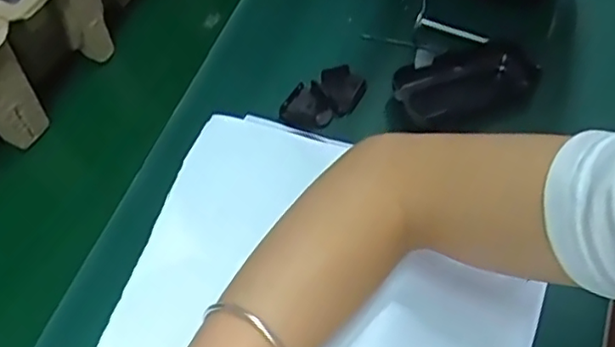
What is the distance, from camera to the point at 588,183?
0.26 m

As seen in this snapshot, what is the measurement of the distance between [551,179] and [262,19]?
1.082 ft

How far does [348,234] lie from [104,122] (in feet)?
1.03

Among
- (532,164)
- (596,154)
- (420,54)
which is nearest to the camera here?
(596,154)

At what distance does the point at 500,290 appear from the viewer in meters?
0.37

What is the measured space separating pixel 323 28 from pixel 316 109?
0.289 ft

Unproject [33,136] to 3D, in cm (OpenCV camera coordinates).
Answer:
(-22.1, -3.0, 51.0)

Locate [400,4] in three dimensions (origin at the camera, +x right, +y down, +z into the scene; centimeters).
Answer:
(8.1, -14.7, 55.0)

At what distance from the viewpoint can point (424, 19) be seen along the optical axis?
529 mm

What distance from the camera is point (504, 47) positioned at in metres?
0.52

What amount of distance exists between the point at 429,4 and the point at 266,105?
0.16m

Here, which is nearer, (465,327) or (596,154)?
(596,154)

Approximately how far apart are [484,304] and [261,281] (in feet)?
0.43

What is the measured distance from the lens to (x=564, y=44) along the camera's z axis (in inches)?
24.72

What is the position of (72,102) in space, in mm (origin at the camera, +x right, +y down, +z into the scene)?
(-209, -63, 563)

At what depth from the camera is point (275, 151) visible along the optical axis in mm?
400

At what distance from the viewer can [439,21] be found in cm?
52.3

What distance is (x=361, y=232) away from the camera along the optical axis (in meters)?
0.35

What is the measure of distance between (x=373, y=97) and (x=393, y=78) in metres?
0.02

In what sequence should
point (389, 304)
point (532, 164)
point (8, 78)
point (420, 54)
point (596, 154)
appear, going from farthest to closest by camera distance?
point (420, 54), point (8, 78), point (389, 304), point (532, 164), point (596, 154)

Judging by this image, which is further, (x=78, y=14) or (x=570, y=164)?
(x=78, y=14)

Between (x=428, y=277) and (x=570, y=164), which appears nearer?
(x=570, y=164)

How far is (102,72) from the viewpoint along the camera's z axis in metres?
0.57
